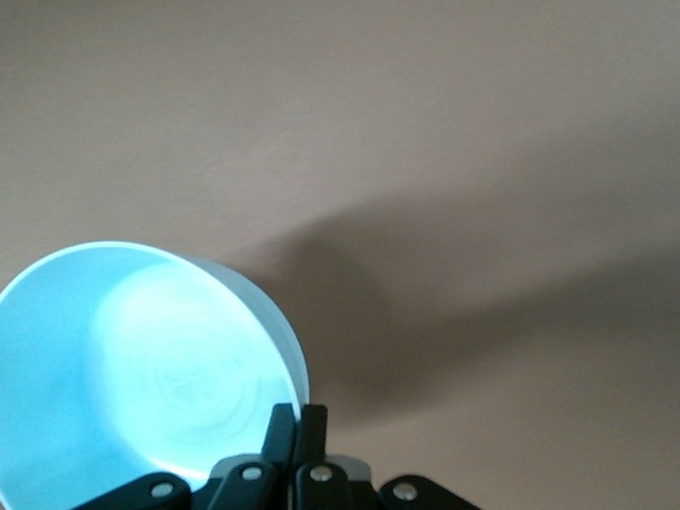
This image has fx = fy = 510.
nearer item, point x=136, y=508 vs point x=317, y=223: Point x=136, y=508
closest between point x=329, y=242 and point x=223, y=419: Point x=223, y=419
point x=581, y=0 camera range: 25 centimeters
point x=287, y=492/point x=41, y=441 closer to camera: Point x=287, y=492
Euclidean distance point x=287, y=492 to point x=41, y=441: 11 centimeters
